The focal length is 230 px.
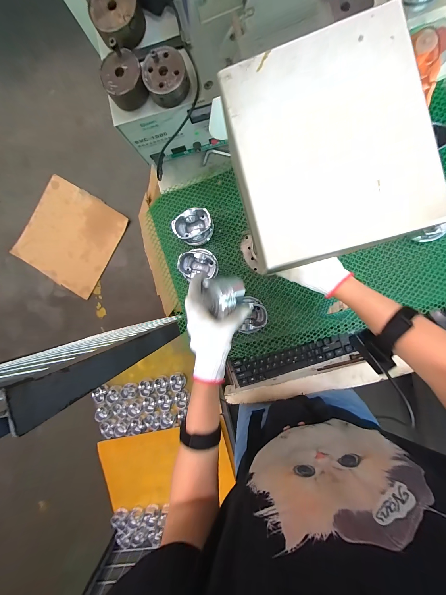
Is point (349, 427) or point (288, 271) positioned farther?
point (288, 271)

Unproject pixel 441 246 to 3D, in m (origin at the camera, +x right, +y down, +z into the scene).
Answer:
(0.451, -0.105, 0.469)

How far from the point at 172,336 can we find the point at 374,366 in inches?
17.22

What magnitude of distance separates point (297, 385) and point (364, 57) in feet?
1.934

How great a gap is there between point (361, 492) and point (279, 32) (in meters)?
0.334

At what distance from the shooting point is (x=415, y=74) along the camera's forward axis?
113mm

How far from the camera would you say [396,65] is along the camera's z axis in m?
0.114

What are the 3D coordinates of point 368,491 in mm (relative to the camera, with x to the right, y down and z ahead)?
(123, 164, 193)

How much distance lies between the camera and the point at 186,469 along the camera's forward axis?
12.52 inches

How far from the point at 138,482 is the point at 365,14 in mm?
1595

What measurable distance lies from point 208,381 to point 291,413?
0.214 metres

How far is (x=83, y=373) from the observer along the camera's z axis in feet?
0.937

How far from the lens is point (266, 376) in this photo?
61.5cm

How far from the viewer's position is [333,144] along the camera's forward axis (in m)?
0.131

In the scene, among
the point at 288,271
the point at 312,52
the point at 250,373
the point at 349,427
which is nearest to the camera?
the point at 312,52

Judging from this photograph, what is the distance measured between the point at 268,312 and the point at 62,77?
85.96 inches

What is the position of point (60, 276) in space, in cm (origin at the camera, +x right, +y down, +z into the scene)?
(-99.9, -12.8, 140.0)

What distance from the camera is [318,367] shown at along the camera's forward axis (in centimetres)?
61.0

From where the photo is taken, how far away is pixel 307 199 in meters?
0.134

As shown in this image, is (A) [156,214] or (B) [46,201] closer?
(A) [156,214]

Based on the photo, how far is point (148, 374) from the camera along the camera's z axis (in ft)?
3.648

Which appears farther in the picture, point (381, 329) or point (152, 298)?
point (152, 298)

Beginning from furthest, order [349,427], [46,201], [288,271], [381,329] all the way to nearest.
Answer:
[46,201]
[288,271]
[381,329]
[349,427]
